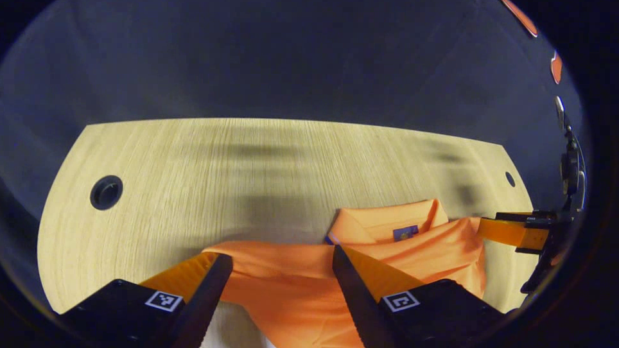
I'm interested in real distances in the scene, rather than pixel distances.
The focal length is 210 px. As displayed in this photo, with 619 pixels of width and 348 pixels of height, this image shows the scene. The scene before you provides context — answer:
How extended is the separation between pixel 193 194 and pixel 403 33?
31.8 centimetres

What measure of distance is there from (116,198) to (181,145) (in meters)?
0.123

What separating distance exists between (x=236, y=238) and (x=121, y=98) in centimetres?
28.6

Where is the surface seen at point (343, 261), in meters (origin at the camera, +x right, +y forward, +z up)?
(0.026, 0.134, -0.070)

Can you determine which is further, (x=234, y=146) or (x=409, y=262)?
(x=234, y=146)

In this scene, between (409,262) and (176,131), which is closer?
(409,262)

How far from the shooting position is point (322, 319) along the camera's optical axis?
0.452ft

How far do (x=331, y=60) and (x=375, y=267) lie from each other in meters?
0.234

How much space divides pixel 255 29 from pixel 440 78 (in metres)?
0.260

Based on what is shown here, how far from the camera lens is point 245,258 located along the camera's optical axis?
6.14 inches

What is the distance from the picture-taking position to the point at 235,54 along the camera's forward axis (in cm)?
18.6

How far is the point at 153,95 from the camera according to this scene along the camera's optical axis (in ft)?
0.671

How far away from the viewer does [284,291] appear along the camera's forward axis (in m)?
0.152

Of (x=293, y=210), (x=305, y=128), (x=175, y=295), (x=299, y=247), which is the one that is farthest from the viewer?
(x=305, y=128)

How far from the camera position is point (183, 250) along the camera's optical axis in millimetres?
160

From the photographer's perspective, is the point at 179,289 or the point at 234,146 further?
the point at 234,146

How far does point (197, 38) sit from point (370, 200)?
29.2cm

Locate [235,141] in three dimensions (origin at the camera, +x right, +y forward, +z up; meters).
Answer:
(-0.098, 0.258, 0.049)

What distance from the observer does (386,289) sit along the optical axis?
8.7 centimetres

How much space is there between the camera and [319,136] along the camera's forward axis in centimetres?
29.3

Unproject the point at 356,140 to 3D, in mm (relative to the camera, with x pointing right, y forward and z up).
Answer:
(72, 303, 57)

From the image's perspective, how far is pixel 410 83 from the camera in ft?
0.791

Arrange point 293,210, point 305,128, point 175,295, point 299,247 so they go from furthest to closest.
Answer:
1. point 305,128
2. point 293,210
3. point 299,247
4. point 175,295
